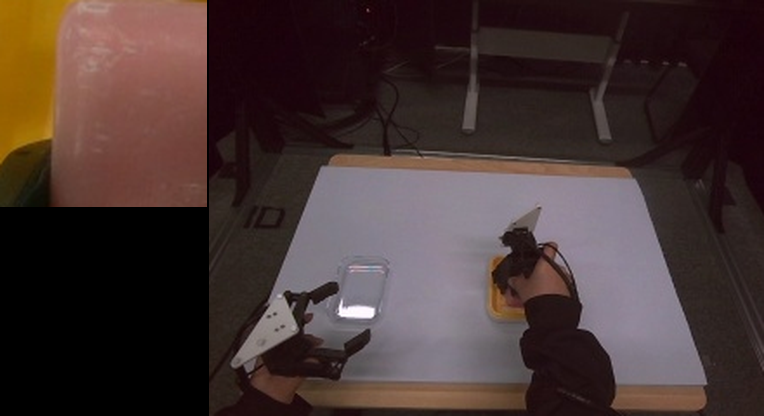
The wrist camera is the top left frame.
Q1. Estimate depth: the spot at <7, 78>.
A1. Somewhere near 11.4 centimetres.

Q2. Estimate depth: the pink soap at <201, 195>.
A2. Somewhere near 6.8 centimetres.

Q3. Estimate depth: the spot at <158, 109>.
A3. Somewhere near 6.7 centimetres.

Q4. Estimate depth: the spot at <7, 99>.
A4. Somewhere near 11.6 centimetres.

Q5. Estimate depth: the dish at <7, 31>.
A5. Somewhere near 11.0 centimetres.

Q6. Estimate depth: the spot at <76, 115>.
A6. Somewhere near 7.0 centimetres.

